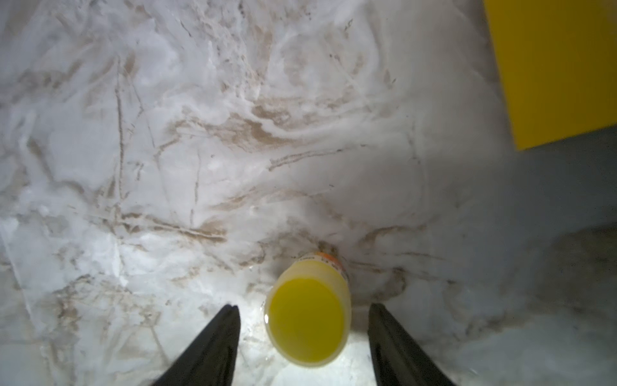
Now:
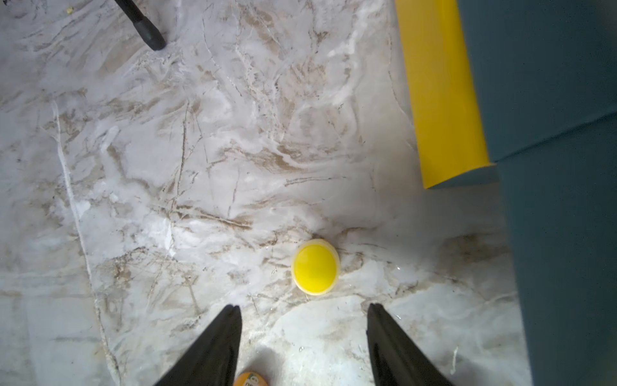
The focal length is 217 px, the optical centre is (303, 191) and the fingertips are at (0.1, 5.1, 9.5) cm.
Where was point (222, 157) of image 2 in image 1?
[174, 135]
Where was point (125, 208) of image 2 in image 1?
[59, 223]
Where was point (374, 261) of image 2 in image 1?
[424, 280]
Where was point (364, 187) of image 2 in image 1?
[399, 158]
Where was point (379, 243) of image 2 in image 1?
[432, 251]
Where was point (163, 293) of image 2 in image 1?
[119, 337]
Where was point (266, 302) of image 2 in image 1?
[257, 349]
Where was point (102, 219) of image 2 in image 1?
[35, 241]
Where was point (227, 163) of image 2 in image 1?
[182, 145]
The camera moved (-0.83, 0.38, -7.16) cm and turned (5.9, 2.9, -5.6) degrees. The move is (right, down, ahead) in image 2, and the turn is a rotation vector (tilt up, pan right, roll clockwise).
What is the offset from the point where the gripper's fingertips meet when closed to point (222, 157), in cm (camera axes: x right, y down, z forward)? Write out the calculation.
Match in image 1: (174, 135)
Lens distortion: small
With the camera's turn undone = (174, 135) rotated by (-5.9, -2.9, 5.6) degrees = (167, 144)
Disparity in x = 167 − 222 = -55 px
Pixels from centre = 167 − 303 = -136 px
Depth = (focal length × move right − pixels from centre × move ahead) ÷ disparity = (217 × (-0.83) − (-136) × (-7.16)) ÷ (-55) = (-180.11 − 973.76) ÷ (-55) = -1153.87 ÷ (-55) = 21.0 cm
Right of the camera ≈ -7.8 cm
Down from the camera ≈ -3.1 cm
From the fingertips = (right, down, depth) − fingertips = (-7.8, -3.1, 21.0) − (0.1, 5.1, 9.5) = (-7.9, -8.2, 11.5) cm
If I closed now, would that point be between the fingertips? no
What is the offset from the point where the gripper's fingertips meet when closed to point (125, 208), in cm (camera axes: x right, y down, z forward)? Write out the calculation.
Match in image 1: (59, 223)
Lens distortion: small
With the camera's turn undone = (59, 223) rotated by (-5.9, -2.9, 5.6) degrees = (25, 222)
Disparity in x = 25 − 125 = -100 px
Pixels from centre = 25 − 303 = -278 px
Depth = (focal length × move right − pixels from centre × move ahead) ÷ disparity = (217 × (-0.83) − (-278) × (-7.16)) ÷ (-100) = (-180.11 − 1990.48) ÷ (-100) = -2170.59 ÷ (-100) = 21.7 cm
Right of the camera = (x − centre x) × depth ÷ focal length = (125 − 303) × 21.7 ÷ 217 = -17.8 cm
Down from the camera = (y − centre y) × depth ÷ focal length = (208 − 191) × 21.7 ÷ 217 = 1.7 cm
From the fingertips = (right, down, depth) − fingertips = (-17.8, 1.7, 21.7) − (0.1, 5.1, 9.5) = (-17.9, -3.4, 12.2) cm
If I closed now, would that point be between the fingertips? no
